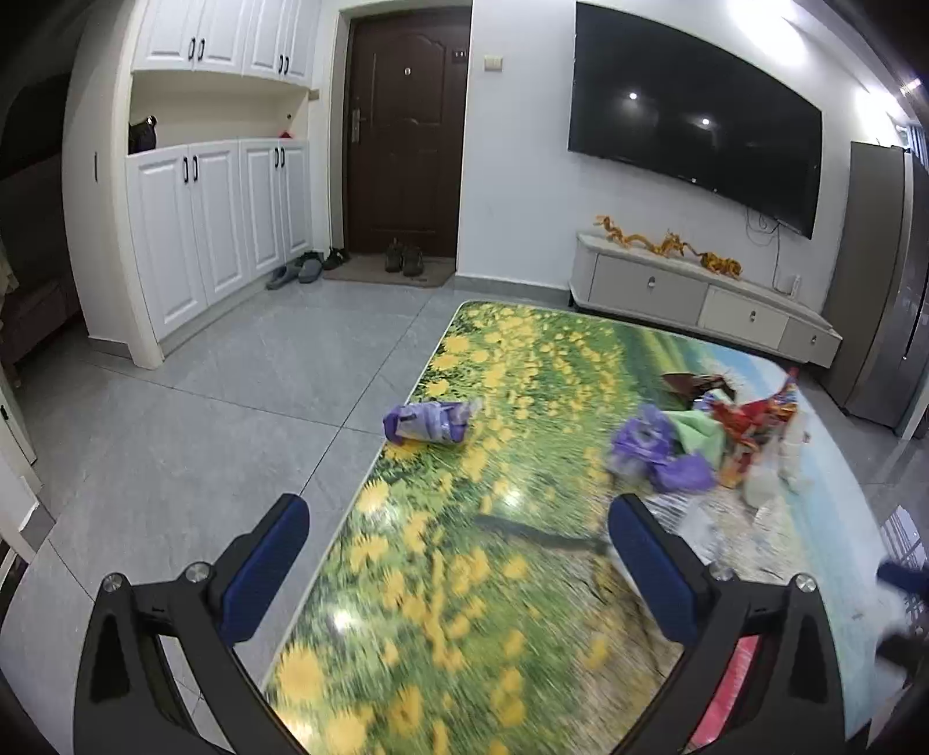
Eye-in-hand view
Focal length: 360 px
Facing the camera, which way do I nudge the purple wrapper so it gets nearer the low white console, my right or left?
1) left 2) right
1
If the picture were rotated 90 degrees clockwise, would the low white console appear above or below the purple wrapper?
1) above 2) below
2
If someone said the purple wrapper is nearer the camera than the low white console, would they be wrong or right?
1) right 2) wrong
1
